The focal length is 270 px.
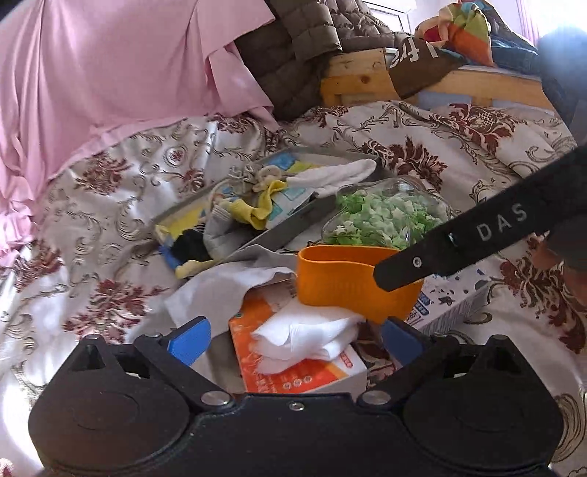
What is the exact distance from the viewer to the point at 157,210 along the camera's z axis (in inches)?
18.80

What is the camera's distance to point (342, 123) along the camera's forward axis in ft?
1.73

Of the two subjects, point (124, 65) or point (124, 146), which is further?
point (124, 65)

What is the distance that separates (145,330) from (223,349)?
100 millimetres

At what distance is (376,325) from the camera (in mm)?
197

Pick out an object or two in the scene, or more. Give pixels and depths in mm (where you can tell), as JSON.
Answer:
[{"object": "crumpled grey cloth", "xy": [220, 290], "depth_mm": 227}, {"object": "orange tissue box", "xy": [279, 371], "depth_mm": 153}, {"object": "orange elastic band", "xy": [341, 279]}, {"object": "milk carton", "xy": [451, 312], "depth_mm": 194}, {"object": "grey tray", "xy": [293, 226], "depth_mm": 345}, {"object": "white cloth", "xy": [308, 338], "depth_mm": 158}]

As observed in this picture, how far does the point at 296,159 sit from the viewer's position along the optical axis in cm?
57.9

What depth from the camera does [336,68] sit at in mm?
659

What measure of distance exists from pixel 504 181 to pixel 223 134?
599 mm

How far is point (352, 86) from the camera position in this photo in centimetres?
63.6

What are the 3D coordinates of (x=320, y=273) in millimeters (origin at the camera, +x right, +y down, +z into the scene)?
(16, 15, 199)

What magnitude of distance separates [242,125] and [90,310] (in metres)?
0.57

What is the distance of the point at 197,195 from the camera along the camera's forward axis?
49.7 centimetres

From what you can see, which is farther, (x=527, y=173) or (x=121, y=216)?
(x=121, y=216)

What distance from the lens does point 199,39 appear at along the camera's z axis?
71.7 centimetres

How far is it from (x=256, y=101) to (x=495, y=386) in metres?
0.82

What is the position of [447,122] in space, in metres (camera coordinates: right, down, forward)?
(0.255, -0.222, 0.377)

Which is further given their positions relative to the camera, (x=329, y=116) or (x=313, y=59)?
(x=313, y=59)
